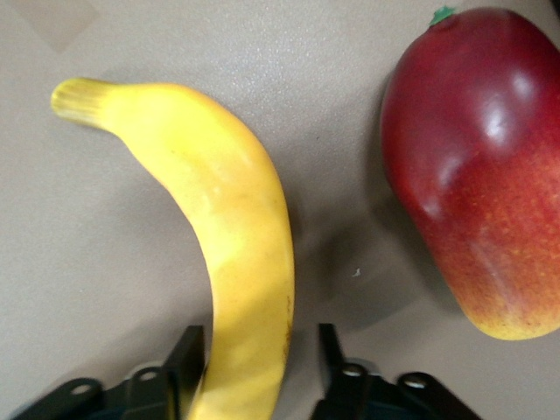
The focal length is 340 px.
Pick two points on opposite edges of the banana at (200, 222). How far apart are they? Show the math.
Physical size ~ 13.1 cm
Opposite edges: (139, 84), (277, 397)
Size in the image = sqrt((277 - 139)**2 + (397 - 84)**2) = 342 px
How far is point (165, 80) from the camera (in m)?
0.136
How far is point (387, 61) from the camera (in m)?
0.138
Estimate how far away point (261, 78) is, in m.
0.138
